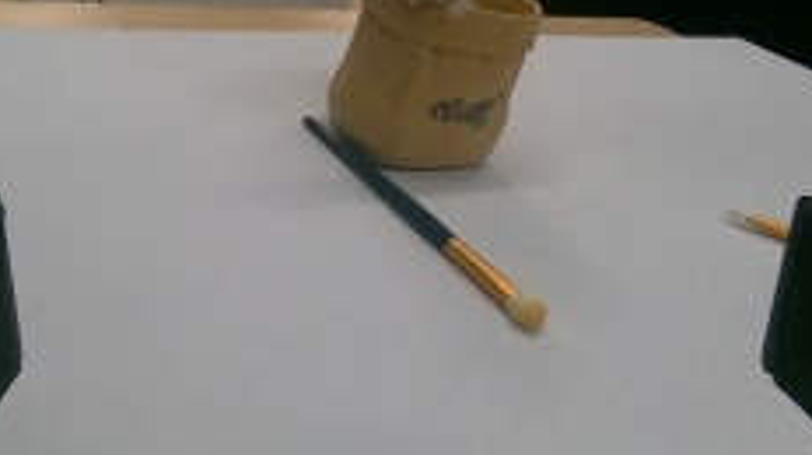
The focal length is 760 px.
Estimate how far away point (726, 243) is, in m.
0.351
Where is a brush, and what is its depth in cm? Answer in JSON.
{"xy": [526, 306], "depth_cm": 26.1}
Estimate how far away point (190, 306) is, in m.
0.237
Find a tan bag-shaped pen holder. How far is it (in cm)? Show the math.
Location: (432, 64)
Opposite edges: (353, 42), (508, 96)
Size in pixels = sqrt((508 - 353)^2 + (96 - 42)^2) = 164 px
Actual size: about 7.3 cm
Distance = focal length * actual size / size in pixels = 760 * 7.3 / 164 = 33.8 cm
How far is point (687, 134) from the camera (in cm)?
46.8
